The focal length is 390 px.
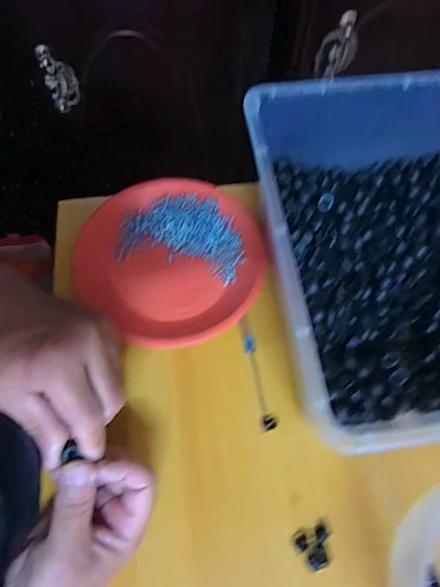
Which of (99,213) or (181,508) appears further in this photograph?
(99,213)

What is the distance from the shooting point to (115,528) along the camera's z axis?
0.283 metres

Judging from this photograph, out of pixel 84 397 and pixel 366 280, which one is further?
pixel 366 280

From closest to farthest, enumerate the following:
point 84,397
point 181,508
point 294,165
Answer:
point 84,397 → point 181,508 → point 294,165

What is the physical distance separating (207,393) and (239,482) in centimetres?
8.4

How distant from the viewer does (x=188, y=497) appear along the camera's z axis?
35.1 cm

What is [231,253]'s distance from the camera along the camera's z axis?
42.5 cm

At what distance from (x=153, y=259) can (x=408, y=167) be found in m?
0.293

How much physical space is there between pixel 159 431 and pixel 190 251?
7.37 inches

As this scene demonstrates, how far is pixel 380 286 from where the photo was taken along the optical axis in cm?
38.2

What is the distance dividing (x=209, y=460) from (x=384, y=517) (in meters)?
0.155

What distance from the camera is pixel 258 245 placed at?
0.419m

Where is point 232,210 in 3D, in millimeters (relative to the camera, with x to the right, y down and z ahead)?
(14, -94, 440)

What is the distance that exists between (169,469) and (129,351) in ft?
0.374

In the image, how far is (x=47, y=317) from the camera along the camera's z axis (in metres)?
0.258

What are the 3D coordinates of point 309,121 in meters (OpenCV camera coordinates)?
(0.085, -0.163, 0.372)

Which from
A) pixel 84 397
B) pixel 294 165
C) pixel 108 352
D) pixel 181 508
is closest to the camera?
pixel 84 397

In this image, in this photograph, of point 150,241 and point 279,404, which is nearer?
point 279,404

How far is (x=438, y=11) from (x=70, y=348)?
56.9cm

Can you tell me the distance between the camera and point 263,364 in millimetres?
385

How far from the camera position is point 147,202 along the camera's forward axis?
17.43 inches

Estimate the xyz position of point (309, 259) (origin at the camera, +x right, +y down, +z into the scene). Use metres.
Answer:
(0.080, -0.030, 0.352)

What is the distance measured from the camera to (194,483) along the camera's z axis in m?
0.355
